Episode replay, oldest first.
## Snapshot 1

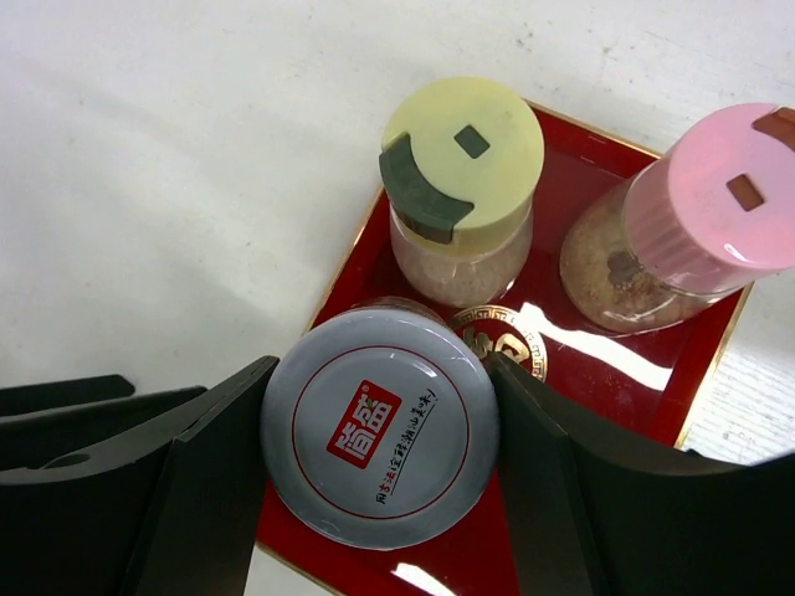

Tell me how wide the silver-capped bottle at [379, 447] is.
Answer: My estimate is 0.059 metres.
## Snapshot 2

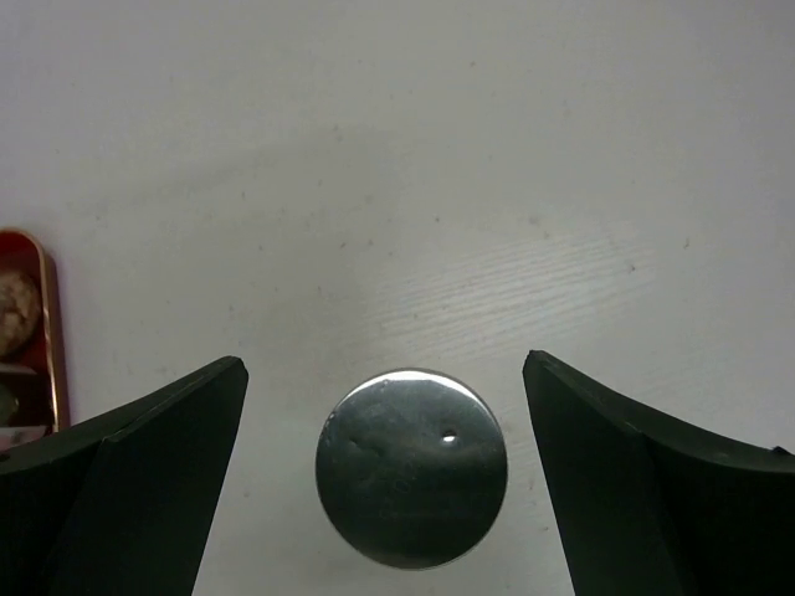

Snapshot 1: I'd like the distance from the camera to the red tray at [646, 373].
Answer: 0.224 metres, roughly.
